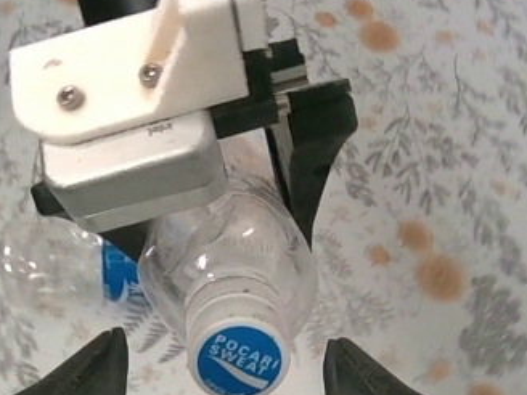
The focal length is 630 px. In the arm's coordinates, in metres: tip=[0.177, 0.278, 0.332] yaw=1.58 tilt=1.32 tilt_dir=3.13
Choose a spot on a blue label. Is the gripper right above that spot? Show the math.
Blue label: pixel (238, 358)
Spot straight below the gripper: (218, 391)
Offset right in the picture ≈ 0.005 m
Offset up in the picture ≈ 0.008 m
Picture right, in the arm's axes = (cos(yaw), sin(yaw)) = (cos(1.58), sin(1.58)) = (-0.009, 1.000)
Picture up, in the arm's axes = (-sin(yaw), cos(yaw)) = (-1.000, -0.009)
Move = offset right × picture right + offset up × picture up = 0.005 × (-0.009, 1.000) + 0.008 × (-1.000, -0.009) = (-0.008, 0.005) m
Target = tip + move = (0.177, 0.278) + (-0.008, 0.005) = (0.169, 0.283) m
Length of the move = √((-0.008)² + 0.005²) = 0.009 m
Lined up (within 0.02 m)? 0.009 < 0.02, so yes
